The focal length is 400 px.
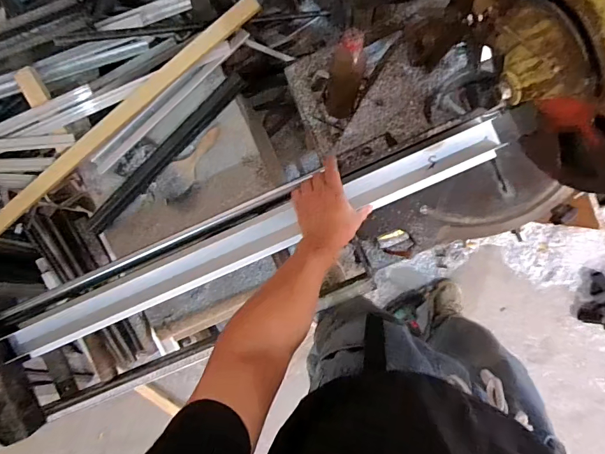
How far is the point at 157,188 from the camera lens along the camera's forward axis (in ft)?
2.813

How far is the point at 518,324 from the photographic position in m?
1.434

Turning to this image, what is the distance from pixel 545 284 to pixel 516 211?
32.69 inches

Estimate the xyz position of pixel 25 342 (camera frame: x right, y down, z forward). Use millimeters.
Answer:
(-539, 224, 744)

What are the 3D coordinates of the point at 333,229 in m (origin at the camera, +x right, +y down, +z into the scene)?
(0.047, 0.005, 0.623)

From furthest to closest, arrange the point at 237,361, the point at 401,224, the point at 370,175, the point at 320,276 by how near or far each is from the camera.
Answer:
the point at 401,224 > the point at 370,175 > the point at 320,276 > the point at 237,361

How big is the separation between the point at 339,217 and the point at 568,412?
136.8cm

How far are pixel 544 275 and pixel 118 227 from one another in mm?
1362

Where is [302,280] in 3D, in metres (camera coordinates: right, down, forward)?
(-0.001, 0.071, 0.525)

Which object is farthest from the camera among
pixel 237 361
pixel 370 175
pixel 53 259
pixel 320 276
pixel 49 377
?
pixel 53 259

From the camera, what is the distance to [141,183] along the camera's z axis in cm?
85.8

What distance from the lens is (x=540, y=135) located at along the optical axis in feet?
1.769

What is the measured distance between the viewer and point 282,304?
0.481 metres

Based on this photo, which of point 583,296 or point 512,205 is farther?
point 583,296

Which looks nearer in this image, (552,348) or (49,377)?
(49,377)

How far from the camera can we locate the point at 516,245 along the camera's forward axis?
139.6 cm

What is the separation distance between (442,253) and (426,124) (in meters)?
0.771

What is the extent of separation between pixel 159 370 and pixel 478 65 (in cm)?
80.5

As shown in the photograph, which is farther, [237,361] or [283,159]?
[283,159]

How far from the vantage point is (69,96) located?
84.4cm

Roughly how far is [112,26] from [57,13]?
0.351ft

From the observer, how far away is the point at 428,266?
140.5cm

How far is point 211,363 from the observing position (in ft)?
1.346
